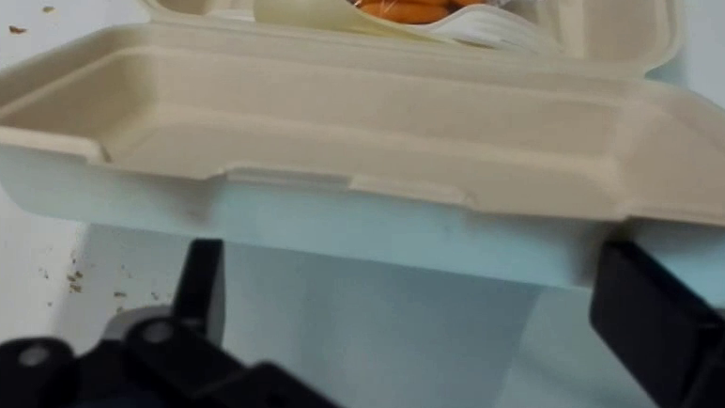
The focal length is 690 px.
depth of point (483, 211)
~6.1 inches

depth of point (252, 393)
~3.6 inches

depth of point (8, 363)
~3.9 inches

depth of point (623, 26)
~13.0 inches

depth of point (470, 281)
~10.6 inches

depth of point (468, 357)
~10.0 inches

